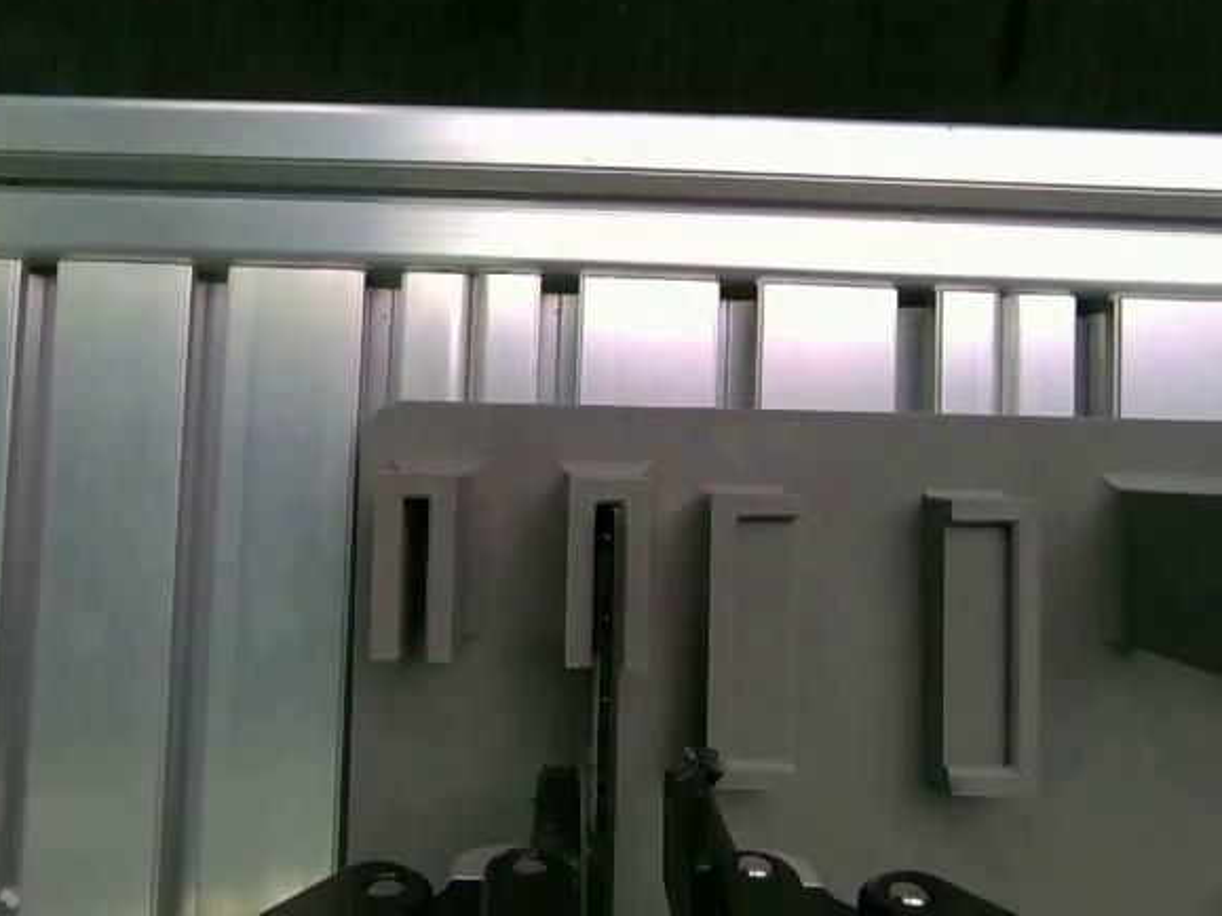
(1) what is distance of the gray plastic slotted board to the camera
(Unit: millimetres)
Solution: I'd say 176 mm.
